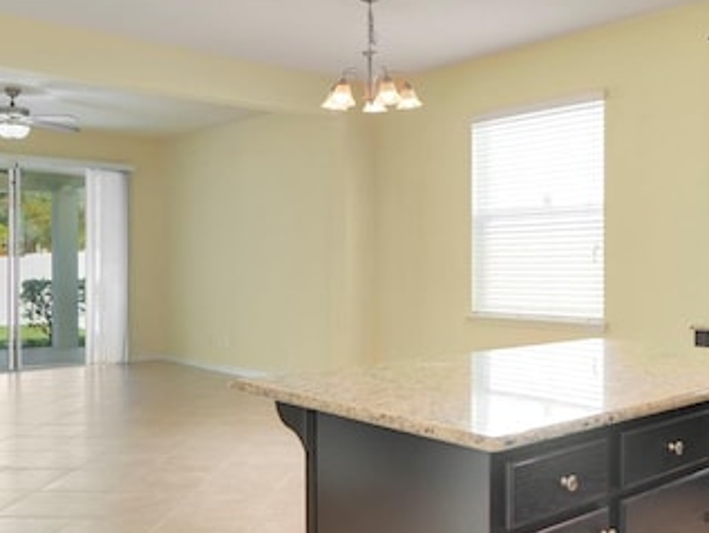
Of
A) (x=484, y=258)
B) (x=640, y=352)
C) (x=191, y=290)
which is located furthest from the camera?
(x=191, y=290)

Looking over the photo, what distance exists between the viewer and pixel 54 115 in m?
8.11

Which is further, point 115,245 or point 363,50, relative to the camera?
point 115,245

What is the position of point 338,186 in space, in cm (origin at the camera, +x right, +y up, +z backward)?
(-12, 69, -673)

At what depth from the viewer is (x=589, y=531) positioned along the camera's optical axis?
5.48ft

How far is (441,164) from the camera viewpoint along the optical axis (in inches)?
243

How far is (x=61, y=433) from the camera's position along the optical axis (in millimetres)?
5767

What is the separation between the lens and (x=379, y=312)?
6860mm

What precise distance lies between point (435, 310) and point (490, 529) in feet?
15.6

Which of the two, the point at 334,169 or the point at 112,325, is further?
the point at 112,325

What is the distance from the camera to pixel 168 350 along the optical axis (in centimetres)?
980

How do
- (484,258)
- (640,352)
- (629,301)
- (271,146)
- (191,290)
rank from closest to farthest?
(640,352)
(629,301)
(484,258)
(271,146)
(191,290)

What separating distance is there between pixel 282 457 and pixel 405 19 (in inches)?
113

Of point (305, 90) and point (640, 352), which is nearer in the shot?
point (640, 352)

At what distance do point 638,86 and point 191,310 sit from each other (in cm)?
614

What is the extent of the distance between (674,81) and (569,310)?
1.67 metres

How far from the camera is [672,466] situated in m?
1.86

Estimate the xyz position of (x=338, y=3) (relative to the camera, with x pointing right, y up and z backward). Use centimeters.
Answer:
(-8, 156, -463)

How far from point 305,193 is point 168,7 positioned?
2691 mm

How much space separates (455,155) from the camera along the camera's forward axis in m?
6.05

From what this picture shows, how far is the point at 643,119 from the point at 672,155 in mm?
312

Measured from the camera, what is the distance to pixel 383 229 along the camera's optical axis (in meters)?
6.79

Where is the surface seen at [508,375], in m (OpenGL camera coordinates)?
(0.45, -0.31, -2.18)
